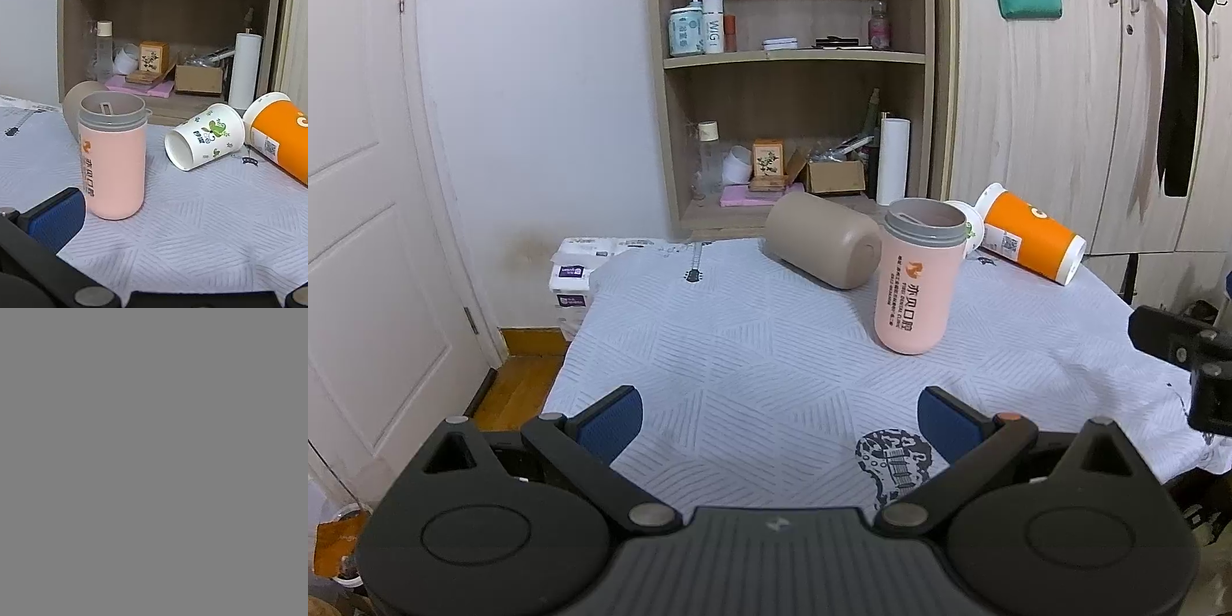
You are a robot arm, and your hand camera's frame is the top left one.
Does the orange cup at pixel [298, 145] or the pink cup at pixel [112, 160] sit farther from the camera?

Ranking the orange cup at pixel [298, 145] and the pink cup at pixel [112, 160] by depth, the farther comes out as the orange cup.

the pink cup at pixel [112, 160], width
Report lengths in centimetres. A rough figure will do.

Side to side, the width of the pink cup at pixel [112, 160] is about 6 centimetres.

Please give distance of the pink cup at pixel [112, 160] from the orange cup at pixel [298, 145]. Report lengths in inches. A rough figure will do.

The distance of the pink cup at pixel [112, 160] from the orange cup at pixel [298, 145] is about 9 inches.

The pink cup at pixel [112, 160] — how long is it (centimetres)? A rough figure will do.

The maximum extent of the pink cup at pixel [112, 160] is roughly 12 centimetres.

